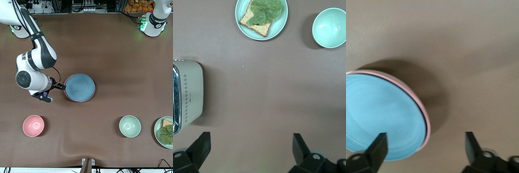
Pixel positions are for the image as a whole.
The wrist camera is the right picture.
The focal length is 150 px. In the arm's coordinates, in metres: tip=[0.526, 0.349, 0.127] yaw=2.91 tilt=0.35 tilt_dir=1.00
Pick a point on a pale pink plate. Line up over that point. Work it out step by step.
Pale pink plate: pixel (427, 127)
Going straight down, the gripper lands at: (438, 83)
Offset right in the picture ~ -0.013 m
Offset up in the picture ~ -0.055 m
Picture right, in the arm's axes = (cos(yaw), sin(yaw)) = (cos(2.91), sin(2.91)) = (-0.973, 0.230)
Picture up, in the arm's axes = (-sin(yaw), cos(yaw)) = (-0.230, -0.973)
Move = offset right * picture right + offset up * picture up = -0.013 * (-0.973, 0.230) + (-0.055) * (-0.230, -0.973) = (0.025, 0.051) m
Goal = tip + move = (0.526, 0.349) + (0.025, 0.051) = (0.551, 0.400) m
Distance to move = sqrt(0.025**2 + 0.051**2) = 0.057 m
Lined up before the move (within 0.02 m)? 0.057 >= 0.02, so no
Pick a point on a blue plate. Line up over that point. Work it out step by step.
Blue plate: pixel (371, 115)
Going straight down, the gripper lands at: (438, 83)
Offset right in the picture ~ -0.136 m
Offset up in the picture ~ -0.068 m
Picture right, in the arm's axes = (cos(yaw), sin(yaw)) = (cos(2.91), sin(2.91)) = (-0.973, 0.230)
Picture up, in the arm's axes = (-sin(yaw), cos(yaw)) = (-0.230, -0.973)
Move = offset right * picture right + offset up * picture up = -0.136 * (-0.973, 0.230) + (-0.068) * (-0.230, -0.973) = (0.148, 0.035) m
Goal = tip + move = (0.526, 0.349) + (0.148, 0.035) = (0.674, 0.384) m
Distance to move = sqrt(0.148**2 + 0.035**2) = 0.152 m
Lined up before the move (within 0.02 m)? 0.152 >= 0.02, so no
